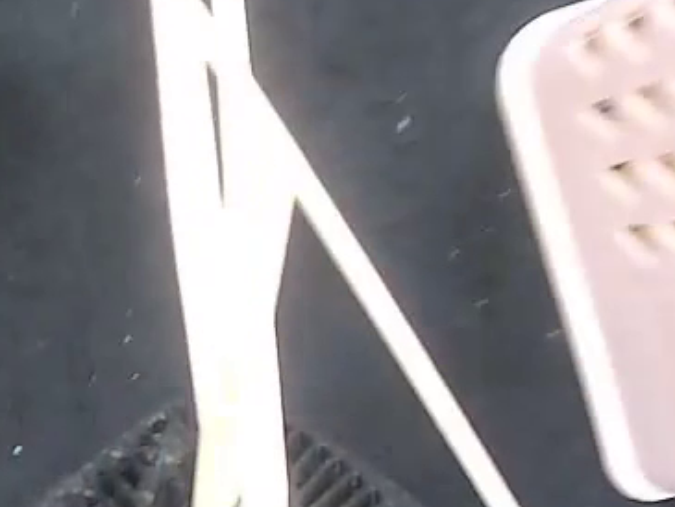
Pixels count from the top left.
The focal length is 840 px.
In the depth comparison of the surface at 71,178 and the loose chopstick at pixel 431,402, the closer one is the surface at 71,178.
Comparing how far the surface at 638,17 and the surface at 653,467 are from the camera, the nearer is the surface at 638,17.
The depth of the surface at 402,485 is 0.225m.
